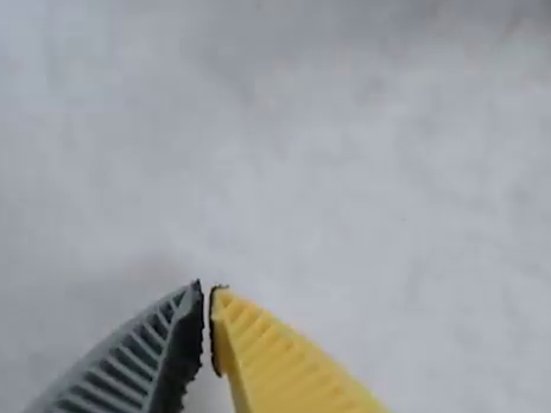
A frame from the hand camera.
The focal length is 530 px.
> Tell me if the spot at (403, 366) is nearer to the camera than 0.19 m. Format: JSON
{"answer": true}
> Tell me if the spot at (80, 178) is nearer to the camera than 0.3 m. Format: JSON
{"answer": true}
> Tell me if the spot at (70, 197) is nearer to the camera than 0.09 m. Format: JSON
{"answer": false}
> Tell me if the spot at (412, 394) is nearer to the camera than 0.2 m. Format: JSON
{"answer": true}
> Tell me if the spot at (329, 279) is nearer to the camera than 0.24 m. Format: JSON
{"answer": true}
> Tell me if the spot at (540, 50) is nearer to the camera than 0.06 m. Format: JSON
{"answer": false}
